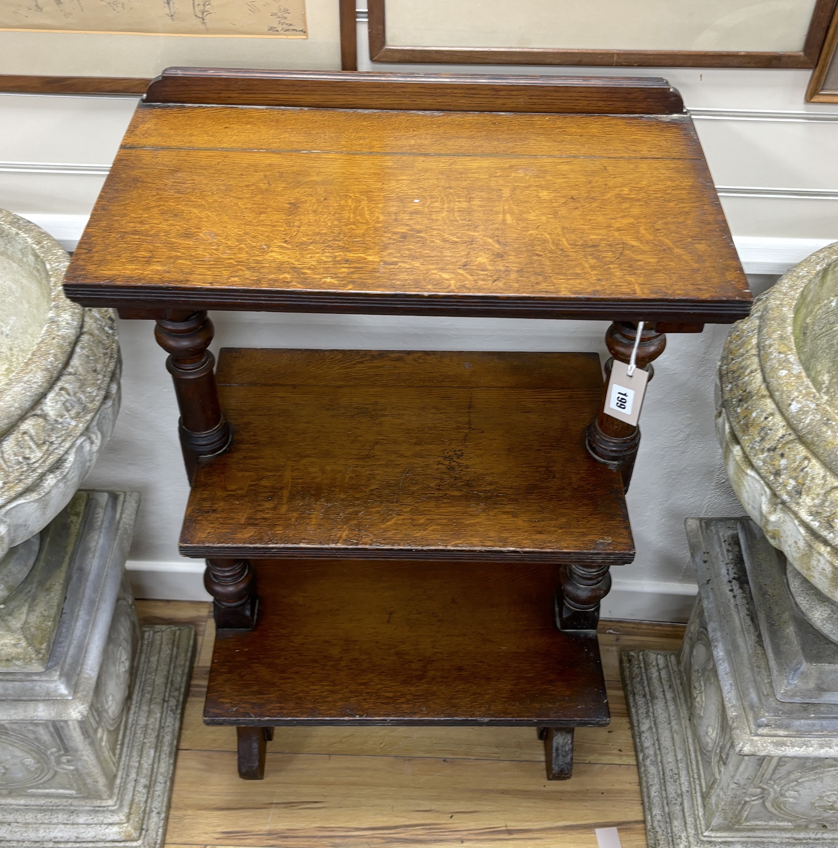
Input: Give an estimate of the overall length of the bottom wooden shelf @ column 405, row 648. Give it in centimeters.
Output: 57.5
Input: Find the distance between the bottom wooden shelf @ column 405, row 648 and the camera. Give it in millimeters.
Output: 2120
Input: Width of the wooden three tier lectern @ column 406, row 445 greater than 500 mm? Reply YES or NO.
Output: YES
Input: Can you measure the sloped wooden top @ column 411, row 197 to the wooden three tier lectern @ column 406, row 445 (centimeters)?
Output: 39.4
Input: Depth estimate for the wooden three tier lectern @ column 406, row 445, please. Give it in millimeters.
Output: 1939
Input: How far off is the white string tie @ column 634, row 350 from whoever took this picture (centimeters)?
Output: 172.8
